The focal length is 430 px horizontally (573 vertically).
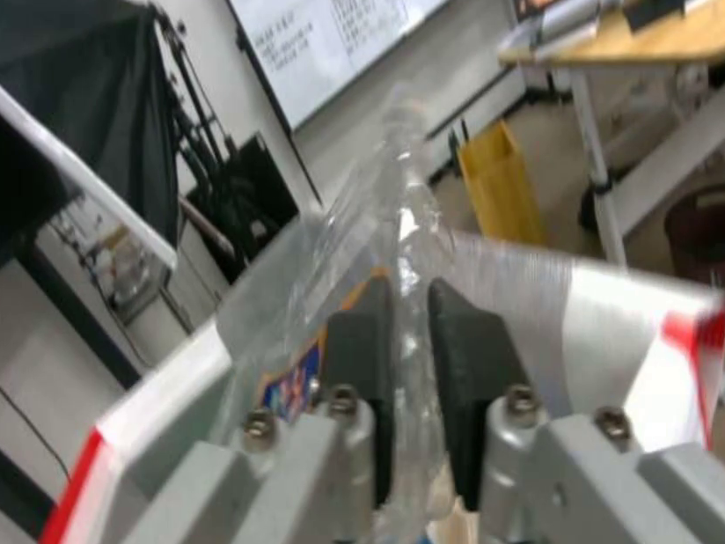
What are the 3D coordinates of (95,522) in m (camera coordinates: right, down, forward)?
(-0.160, 0.113, 0.252)

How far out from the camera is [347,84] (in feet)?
7.842

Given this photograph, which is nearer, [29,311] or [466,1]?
[29,311]

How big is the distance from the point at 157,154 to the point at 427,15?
1.840m

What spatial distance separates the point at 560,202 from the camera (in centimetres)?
204.7

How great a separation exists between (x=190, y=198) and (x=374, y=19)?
1286 mm

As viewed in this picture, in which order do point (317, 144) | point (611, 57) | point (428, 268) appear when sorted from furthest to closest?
point (317, 144), point (611, 57), point (428, 268)

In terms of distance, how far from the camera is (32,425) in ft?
3.001

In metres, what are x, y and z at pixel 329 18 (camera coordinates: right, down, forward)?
(-0.172, -1.000, 2.275)

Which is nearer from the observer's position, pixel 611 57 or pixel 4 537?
pixel 4 537

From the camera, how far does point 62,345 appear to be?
3.745 feet

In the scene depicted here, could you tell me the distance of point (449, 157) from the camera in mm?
3017

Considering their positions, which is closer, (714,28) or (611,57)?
(714,28)

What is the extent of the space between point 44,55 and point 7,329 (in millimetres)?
473

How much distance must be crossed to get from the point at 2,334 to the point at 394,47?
2061 millimetres

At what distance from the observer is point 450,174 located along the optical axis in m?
2.978

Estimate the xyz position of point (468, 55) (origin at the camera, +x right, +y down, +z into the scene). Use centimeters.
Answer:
(72.6, -110.1, 291.7)

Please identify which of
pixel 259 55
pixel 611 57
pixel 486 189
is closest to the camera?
pixel 611 57

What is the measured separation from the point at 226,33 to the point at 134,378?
4.941 ft

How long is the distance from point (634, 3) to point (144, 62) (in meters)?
1.240

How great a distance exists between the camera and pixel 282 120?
91.31 inches

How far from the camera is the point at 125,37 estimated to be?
3.575 feet

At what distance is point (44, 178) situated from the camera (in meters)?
1.131
